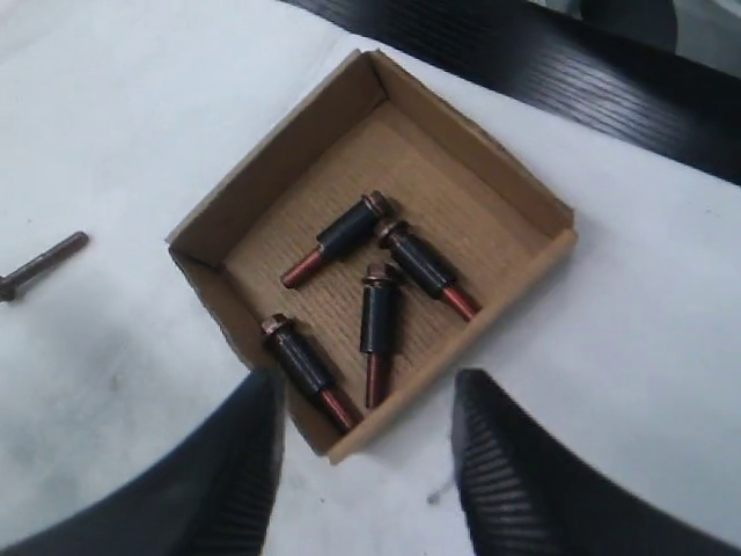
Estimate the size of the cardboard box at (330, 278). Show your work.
Physical span ≈ 16.6 cm
Edge pixels: (244, 362), (482, 131)
Span in the image = √((482 - 244)² + (362 - 131)²) = 332 px
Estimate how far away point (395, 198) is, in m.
0.323
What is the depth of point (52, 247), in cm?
39.3
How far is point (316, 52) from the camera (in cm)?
36.9
